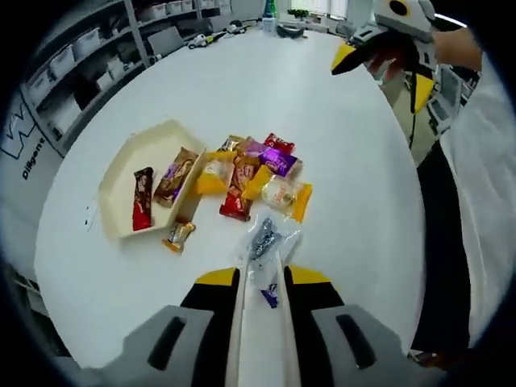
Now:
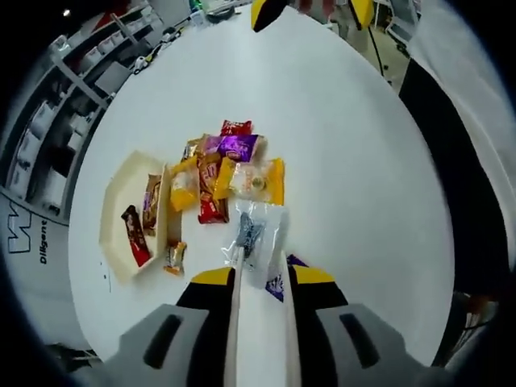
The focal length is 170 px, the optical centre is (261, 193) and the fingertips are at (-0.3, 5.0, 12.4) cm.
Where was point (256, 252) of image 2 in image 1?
[268, 255]
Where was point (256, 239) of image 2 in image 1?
[271, 244]
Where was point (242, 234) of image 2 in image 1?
[259, 237]
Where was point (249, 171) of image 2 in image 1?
[283, 185]
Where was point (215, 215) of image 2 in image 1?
[238, 211]
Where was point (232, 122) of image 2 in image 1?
[278, 138]
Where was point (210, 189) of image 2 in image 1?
[241, 186]
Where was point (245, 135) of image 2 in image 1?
[286, 153]
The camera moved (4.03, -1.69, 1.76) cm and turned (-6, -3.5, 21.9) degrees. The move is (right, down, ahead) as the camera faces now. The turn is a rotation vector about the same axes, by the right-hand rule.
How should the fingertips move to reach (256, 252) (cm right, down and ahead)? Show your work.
Match in image 1: (268, 255)
Lens distortion: small
Without the rotation = (268, 255) rotated by (6, 3.5, -21.9) degrees = (297, 228)
Disparity in x = 297 - 256 = 41 px
Pixels from centre = 297 - 261 = 36 px
Depth = (focal length * move right - pixels from centre * move ahead) / disparity = (170 * 4.03 - 36 * 1.76) / 41 = (685.1 - 63.36) / 41 = 621.74 / 41 = 15.2 cm
Right of the camera ≈ -0.5 cm
Down from the camera ≈ 5.5 cm
From the fingertips = (right, down, depth) - fingertips = (-0.5, 5.5, 15.2) - (-0.3, 5.0, 12.4) = (-0.2, 0.5, 2.8) cm
Would closing now pinch that exact spot? no
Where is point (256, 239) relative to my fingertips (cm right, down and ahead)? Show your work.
Match in image 1: (271, 244)
Lens distortion: small
Without the rotation = (271, 244) rotated by (6, 3.5, -21.9) degrees = (296, 217)
Disparity in x = 296 - 256 = 40 px
Pixels from centre = 296 - 261 = 35 px
Depth = (focal length * move right - pixels from centre * move ahead) / disparity = (170 * 4.03 - 35 * 1.76) / 40 = (685.1 - 61.6) / 40 = 623.5 / 40 = 15.6 cm
Right of the camera = (x - centre x) * depth / focal length = (256 - 261) * 15.6 / 170 = -0.5 cm
Down from the camera = (y - centre y) * depth / focal length = (239 - 193) * 15.6 / 170 = 4.2 cm
From the fingertips = (right, down, depth) - fingertips = (-0.5, 4.2, 15.6) - (-0.3, 5.0, 12.4) = (-0.2, -0.8, 3.2) cm
Would closing now pinch that exact spot? no
